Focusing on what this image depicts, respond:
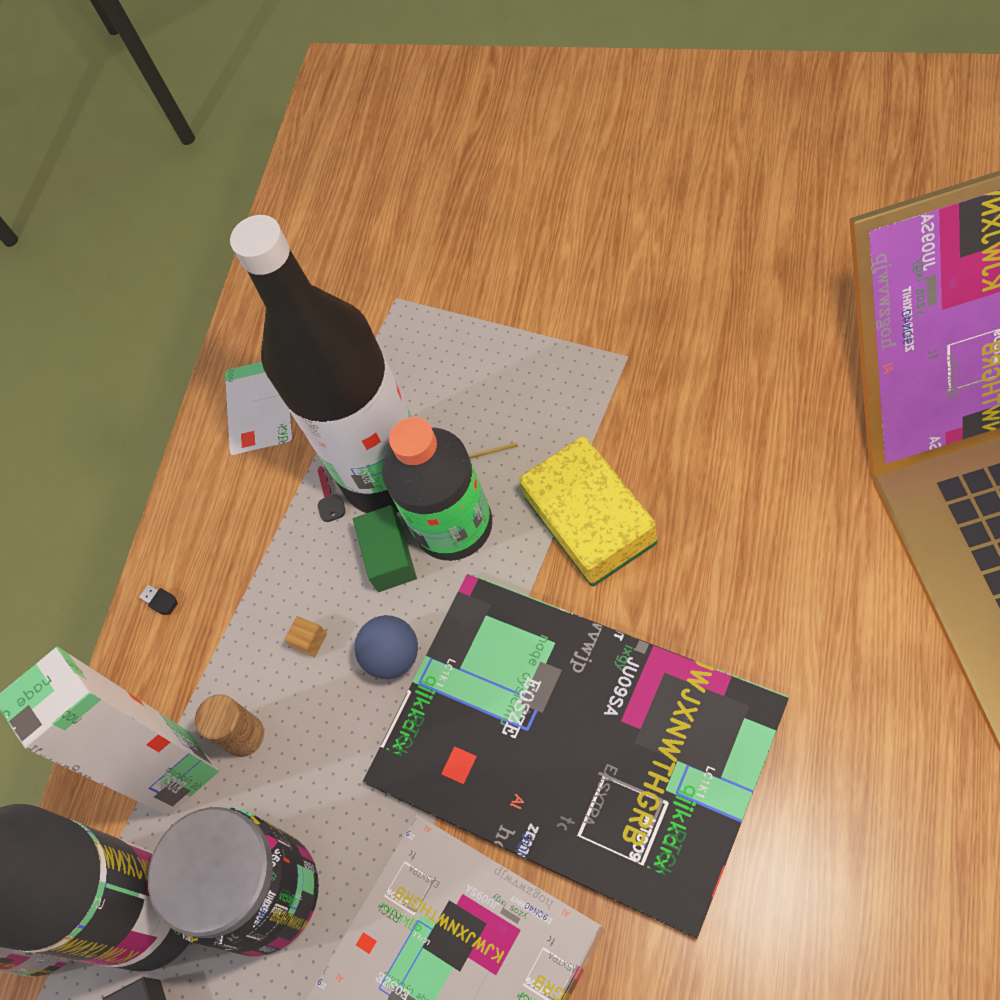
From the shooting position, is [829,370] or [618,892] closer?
[618,892]

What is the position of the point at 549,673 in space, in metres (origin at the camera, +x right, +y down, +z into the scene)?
(0.035, 0.124, 0.837)

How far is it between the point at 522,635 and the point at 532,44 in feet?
5.355

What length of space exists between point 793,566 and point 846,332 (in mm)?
207

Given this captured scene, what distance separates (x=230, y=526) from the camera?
0.946m

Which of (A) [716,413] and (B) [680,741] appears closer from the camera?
(B) [680,741]

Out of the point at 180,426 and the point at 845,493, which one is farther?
the point at 180,426

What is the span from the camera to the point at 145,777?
78.8 centimetres

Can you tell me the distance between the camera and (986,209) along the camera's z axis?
740mm

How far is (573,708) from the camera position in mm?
823

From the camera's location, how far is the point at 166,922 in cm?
71.2

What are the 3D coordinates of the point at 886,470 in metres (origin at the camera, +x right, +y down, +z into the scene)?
(0.283, -0.022, 0.858)

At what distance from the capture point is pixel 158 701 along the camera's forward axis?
2.918 ft

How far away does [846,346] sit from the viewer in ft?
3.032

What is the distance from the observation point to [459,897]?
76.3 cm

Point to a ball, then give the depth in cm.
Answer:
(386, 647), 82.9 cm

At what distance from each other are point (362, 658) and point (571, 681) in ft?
0.492

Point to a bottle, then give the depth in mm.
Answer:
(436, 490), 807 mm

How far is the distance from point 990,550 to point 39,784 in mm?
1392
